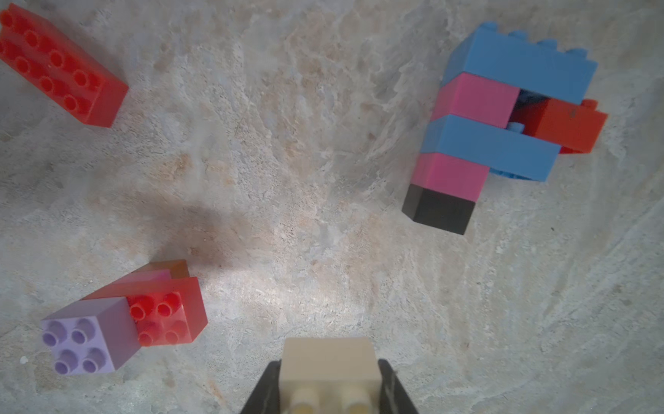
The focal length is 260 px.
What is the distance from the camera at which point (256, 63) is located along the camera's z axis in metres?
0.17

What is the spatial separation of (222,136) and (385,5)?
129mm

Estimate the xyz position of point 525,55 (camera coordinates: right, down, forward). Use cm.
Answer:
(9.8, -7.1, 13.8)

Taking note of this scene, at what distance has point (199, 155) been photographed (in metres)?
0.18

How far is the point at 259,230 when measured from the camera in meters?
0.19

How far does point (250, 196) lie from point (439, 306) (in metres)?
0.16

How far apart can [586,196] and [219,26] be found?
0.27 meters

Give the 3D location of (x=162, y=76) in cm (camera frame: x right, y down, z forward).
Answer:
(-11.5, -8.1, 17.6)

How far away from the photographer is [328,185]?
18.4 centimetres

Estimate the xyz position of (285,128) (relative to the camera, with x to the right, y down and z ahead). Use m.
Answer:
(-0.032, -0.049, 0.178)

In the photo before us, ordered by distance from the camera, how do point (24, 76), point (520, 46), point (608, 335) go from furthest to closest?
point (608, 335)
point (24, 76)
point (520, 46)

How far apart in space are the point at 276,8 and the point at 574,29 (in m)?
0.18

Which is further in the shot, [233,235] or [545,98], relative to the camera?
[233,235]

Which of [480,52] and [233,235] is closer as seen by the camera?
[480,52]

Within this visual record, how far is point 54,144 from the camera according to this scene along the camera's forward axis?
7.32 inches

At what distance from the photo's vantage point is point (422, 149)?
17.4 centimetres

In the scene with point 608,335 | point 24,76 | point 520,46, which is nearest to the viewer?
point 520,46

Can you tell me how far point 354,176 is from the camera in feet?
0.60

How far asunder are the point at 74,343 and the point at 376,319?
0.18 metres

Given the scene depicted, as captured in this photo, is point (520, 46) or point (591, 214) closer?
point (520, 46)

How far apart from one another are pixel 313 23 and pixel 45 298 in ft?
0.97

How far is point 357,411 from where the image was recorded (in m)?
0.07

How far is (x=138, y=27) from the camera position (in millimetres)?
172
